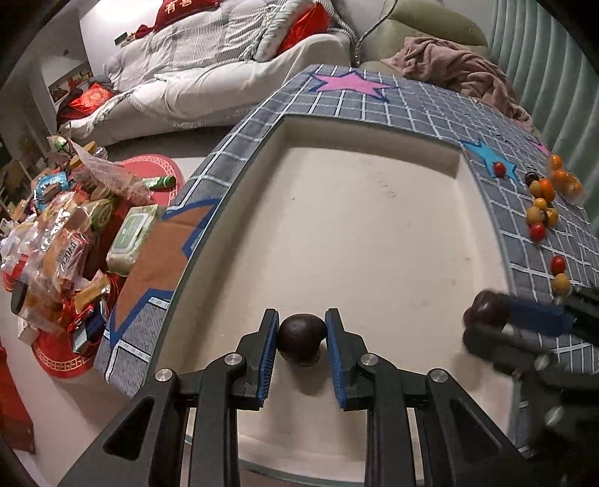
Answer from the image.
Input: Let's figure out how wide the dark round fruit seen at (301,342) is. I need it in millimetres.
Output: around 21 millimetres
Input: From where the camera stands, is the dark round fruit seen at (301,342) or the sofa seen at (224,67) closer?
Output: the dark round fruit
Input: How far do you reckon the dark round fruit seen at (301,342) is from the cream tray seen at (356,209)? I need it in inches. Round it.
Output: around 5 inches
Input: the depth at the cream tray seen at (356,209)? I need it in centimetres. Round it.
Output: around 18 centimetres
